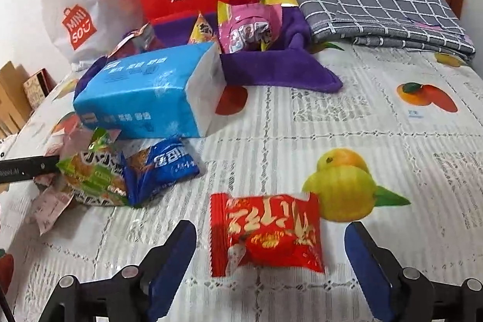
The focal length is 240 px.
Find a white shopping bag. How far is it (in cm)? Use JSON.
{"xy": [92, 10], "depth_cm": 30.7}
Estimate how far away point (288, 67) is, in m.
0.234
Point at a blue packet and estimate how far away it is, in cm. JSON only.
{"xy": [159, 166], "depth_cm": 16.8}
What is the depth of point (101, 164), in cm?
14.7
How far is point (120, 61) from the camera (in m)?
0.221
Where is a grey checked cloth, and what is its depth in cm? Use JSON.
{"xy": [374, 6], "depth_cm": 33.7}
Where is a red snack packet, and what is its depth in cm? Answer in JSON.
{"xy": [273, 230], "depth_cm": 12.3}
